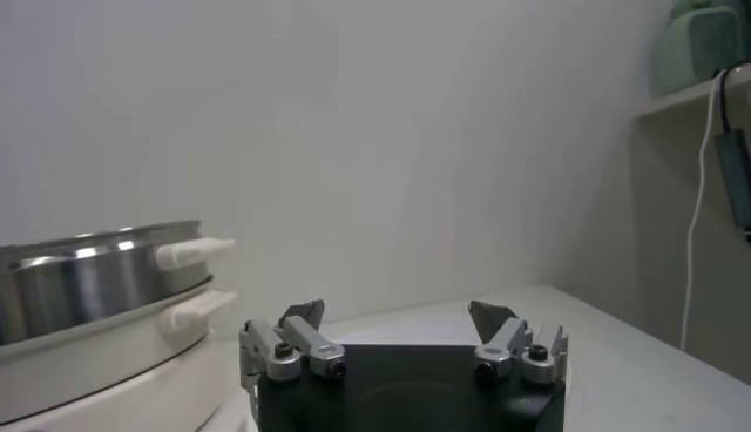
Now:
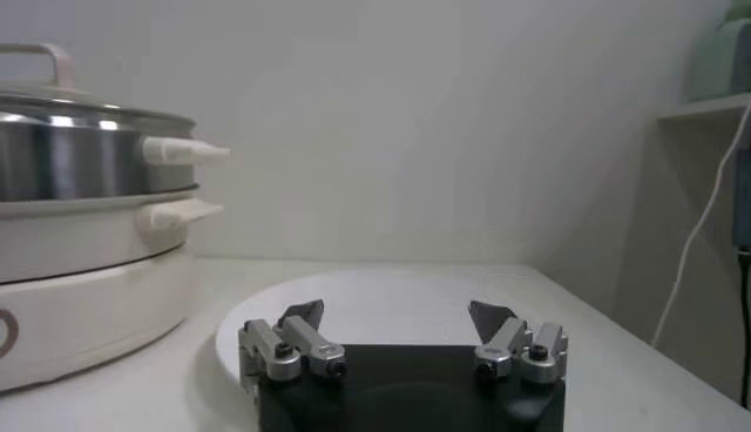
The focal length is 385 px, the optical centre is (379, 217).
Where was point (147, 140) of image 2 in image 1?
[159, 250]
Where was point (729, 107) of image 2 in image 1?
[697, 95]
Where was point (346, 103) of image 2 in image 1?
[337, 167]
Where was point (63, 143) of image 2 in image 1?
[88, 271]
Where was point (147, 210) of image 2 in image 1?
[168, 313]
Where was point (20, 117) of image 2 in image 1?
[50, 258]
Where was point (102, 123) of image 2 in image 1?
[120, 245]
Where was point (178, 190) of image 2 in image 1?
[195, 287]
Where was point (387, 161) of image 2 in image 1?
[386, 212]
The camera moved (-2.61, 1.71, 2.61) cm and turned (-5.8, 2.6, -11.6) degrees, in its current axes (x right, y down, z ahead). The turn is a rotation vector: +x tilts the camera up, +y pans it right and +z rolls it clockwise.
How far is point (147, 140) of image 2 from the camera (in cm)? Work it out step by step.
In image 1: (159, 250)
Lens distortion: small
Corrected for the turn = (159, 250) rotated by (5.8, -2.6, 11.6) degrees = (136, 164)
Shift in y = 164 - 140 = 24 px
Pixels from centre = 164 - 217 = -53 px
Depth = (focal length * move down - pixels from centre * move ahead) / shift = (385 * 1.71 - (-53) * 2.61) / 24 = (658.35 - (-138.33)) / 24 = 796.68 / 24 = 33.2 cm
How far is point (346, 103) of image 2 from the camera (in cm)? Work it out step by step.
In image 1: (337, 167)
Lens distortion: small
Corrected for the turn = (337, 167) rotated by (5.8, -2.6, 11.6) degrees = (334, 117)
Shift in y = 117 - 103 = 14 px
Pixels from centre = 117 - 217 = -100 px
Depth = (focal length * move down - pixels from centre * move ahead) / shift = (385 * 1.71 - (-100) * 2.61) / 14 = (658.35 - (-261)) / 14 = 919.35 / 14 = 65.7 cm
